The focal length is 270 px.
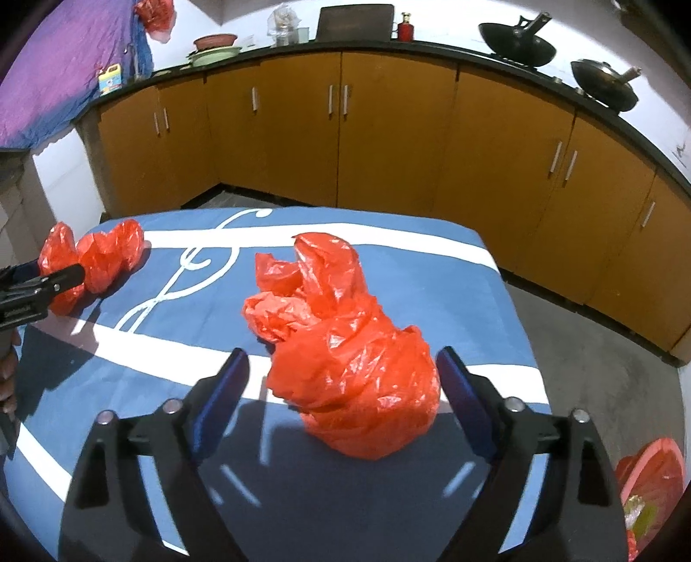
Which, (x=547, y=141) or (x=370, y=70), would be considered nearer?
(x=547, y=141)

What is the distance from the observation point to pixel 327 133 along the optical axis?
874 mm

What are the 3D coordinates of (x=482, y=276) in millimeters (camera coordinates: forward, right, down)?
(208, 120, -5)

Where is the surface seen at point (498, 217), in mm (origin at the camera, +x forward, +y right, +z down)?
(779, 526, -219)

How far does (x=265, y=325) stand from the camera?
0.384 feet

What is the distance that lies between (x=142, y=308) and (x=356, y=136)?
0.87m

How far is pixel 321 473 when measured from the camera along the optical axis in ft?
0.35

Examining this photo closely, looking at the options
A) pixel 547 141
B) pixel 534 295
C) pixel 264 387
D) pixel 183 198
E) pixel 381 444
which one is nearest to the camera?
pixel 381 444

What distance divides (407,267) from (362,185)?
833 millimetres

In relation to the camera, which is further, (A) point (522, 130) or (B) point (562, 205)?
(B) point (562, 205)

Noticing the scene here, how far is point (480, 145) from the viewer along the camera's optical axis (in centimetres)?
66.0

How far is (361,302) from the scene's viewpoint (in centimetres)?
11.4

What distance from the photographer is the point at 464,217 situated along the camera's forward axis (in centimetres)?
84.8

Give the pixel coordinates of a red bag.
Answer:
(346, 368)

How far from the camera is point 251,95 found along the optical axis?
87.4cm

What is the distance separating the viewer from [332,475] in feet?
0.35

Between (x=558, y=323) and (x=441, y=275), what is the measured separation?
38.09 inches

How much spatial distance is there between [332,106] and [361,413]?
0.97 metres
